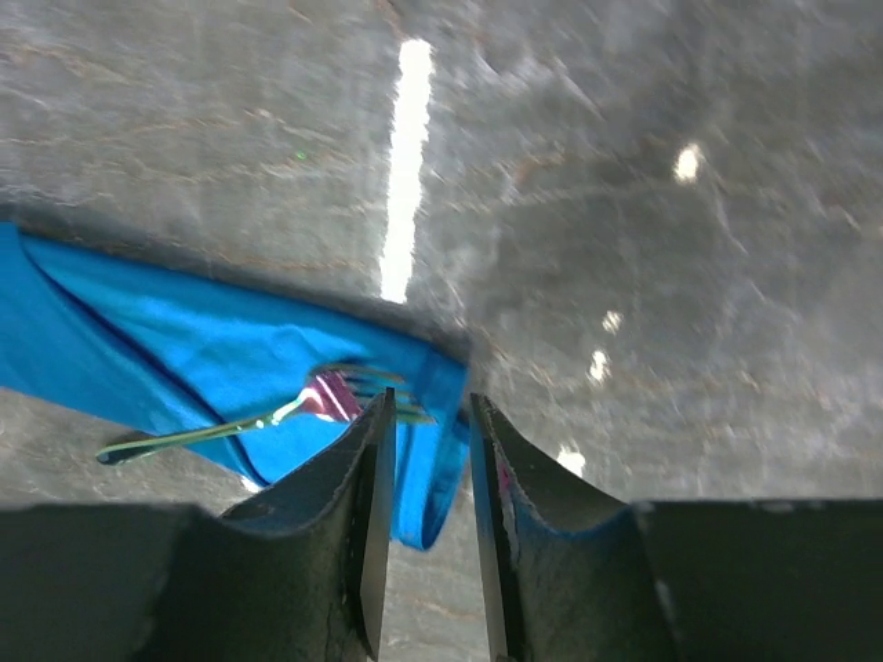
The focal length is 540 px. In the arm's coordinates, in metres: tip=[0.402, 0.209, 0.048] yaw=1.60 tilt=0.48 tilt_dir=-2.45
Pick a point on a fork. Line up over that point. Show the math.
Fork: at (335, 392)
Where the gripper would land: (465, 346)
Error right in the image: about -0.042 m
Error up in the image: about -0.017 m
Image right, in the arm's axes = (cos(yaw), sin(yaw)) = (cos(1.60), sin(1.60)) = (-0.029, 1.000)
Image up, in the arm's axes = (-sin(yaw), cos(yaw)) = (-1.000, -0.029)
Move = error right * image right + error up * image up = -0.042 * (-0.029, 1.000) + (-0.017) * (-1.000, -0.029) = (0.018, -0.042) m
Goal = tip + move = (0.402, 0.209) + (0.018, -0.042) = (0.420, 0.167) m
Length of the move = sqrt(0.018^2 + (-0.042)^2) = 0.046 m
Already lined up (within 0.02 m)? 0.046 >= 0.02, so no
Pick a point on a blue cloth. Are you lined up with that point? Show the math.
Blue cloth: at (155, 350)
Where the gripper would land: (465, 346)
Error right in the image: about -0.119 m
Error up in the image: about -0.015 m
Image right, in the arm's axes = (cos(yaw), sin(yaw)) = (cos(1.60), sin(1.60)) = (-0.029, 1.000)
Image up, in the arm's axes = (-sin(yaw), cos(yaw)) = (-1.000, -0.029)
Move = error right * image right + error up * image up = -0.119 * (-0.029, 1.000) + (-0.015) * (-1.000, -0.029) = (0.018, -0.119) m
Goal = tip + move = (0.402, 0.209) + (0.018, -0.119) = (0.420, 0.090) m
Length of the move = sqrt(0.018^2 + (-0.119)^2) = 0.120 m
Lined up (within 0.02 m)? 0.120 >= 0.02, so no
